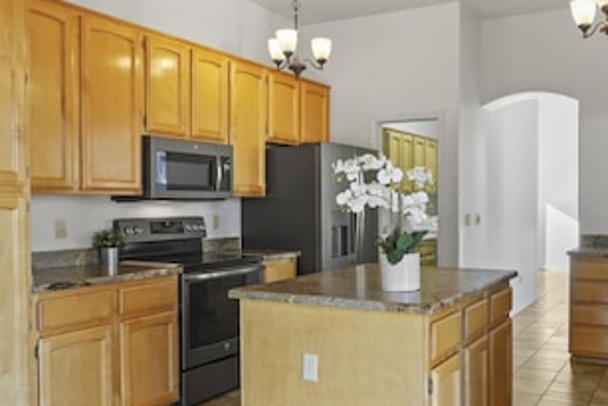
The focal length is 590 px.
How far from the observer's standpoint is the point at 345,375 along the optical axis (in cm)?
237

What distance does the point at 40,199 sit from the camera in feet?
12.2

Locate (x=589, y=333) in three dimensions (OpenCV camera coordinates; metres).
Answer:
(2.20, 1.01, 4.25)

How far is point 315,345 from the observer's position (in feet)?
8.00

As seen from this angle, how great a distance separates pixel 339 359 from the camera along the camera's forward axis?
2376 millimetres

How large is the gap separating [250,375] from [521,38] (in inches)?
160

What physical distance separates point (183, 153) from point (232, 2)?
1604mm

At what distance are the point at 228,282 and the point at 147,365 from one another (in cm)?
71

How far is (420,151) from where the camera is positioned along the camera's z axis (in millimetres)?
6344

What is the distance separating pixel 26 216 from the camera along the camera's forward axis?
3023mm

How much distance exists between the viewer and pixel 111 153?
3772mm

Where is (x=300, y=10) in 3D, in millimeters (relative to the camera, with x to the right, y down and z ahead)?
(-3, -1712, 5374)

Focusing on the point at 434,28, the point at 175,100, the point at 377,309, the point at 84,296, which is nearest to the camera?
the point at 377,309

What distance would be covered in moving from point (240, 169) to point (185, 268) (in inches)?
43.5

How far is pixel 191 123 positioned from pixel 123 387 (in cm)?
177

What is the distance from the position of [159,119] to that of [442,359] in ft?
8.38

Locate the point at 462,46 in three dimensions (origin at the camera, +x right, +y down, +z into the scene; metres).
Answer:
(1.39, -1.36, 5.01)

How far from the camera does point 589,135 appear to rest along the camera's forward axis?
4.84 m

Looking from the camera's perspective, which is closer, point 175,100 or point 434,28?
point 175,100

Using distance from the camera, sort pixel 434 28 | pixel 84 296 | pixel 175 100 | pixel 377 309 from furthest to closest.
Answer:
pixel 434 28 > pixel 175 100 > pixel 84 296 > pixel 377 309

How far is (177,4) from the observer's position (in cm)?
459

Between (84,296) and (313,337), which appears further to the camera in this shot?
(84,296)

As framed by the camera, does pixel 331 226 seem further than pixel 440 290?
Yes
